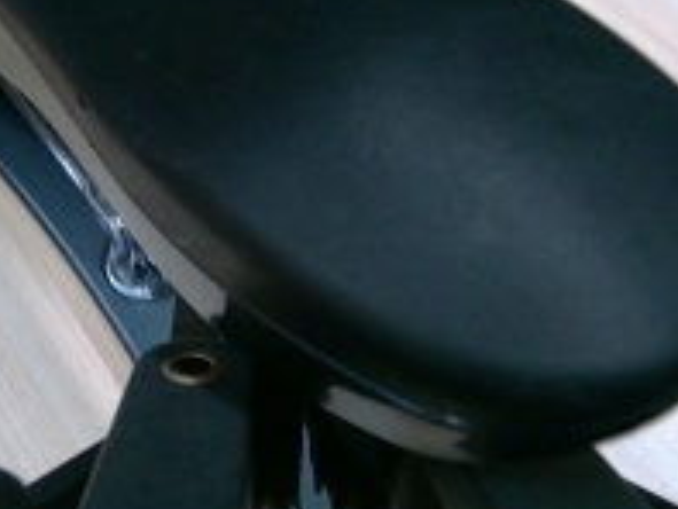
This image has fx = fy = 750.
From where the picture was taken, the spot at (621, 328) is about 67 mm away.
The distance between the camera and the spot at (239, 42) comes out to 81 mm.
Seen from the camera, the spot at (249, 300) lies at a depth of 71 mm.
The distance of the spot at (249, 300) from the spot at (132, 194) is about 19 mm.
